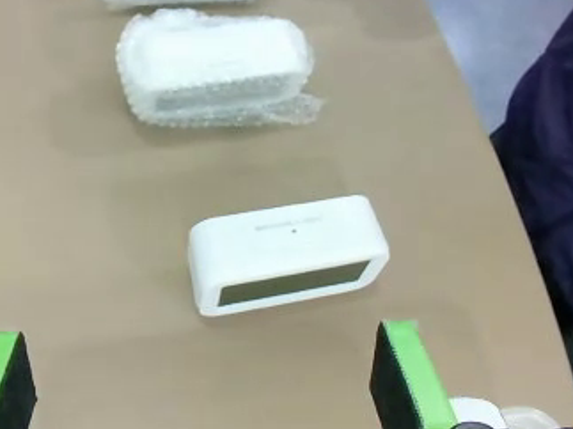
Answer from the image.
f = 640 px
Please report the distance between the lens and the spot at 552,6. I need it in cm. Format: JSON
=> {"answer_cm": 210.6}
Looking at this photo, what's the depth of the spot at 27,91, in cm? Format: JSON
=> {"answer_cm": 53.5}
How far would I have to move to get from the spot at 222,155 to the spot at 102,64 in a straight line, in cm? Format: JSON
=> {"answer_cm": 14.5}
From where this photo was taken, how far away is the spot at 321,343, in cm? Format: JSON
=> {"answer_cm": 48.2}
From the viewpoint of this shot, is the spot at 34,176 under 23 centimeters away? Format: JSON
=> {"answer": false}
